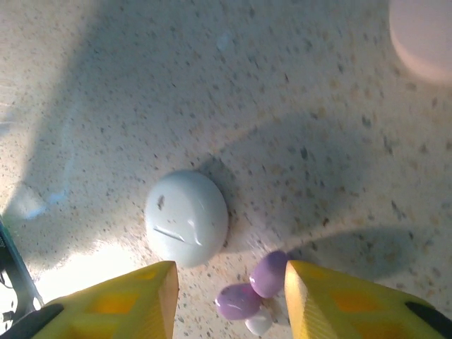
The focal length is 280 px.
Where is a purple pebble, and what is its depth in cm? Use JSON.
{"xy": [267, 277], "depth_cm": 11.3}
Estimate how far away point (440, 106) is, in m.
0.09
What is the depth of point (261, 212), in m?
0.13
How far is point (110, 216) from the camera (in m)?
0.20
